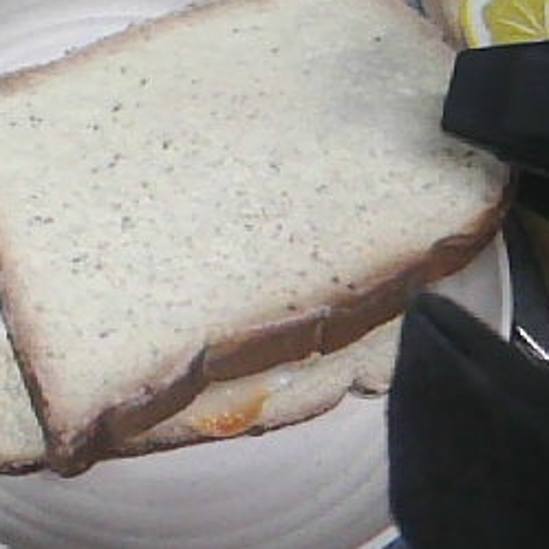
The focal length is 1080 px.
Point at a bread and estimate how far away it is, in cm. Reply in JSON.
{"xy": [206, 197], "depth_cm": 28.3}
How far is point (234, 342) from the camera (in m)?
0.27
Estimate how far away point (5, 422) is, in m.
0.27
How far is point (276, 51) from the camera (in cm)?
31.9
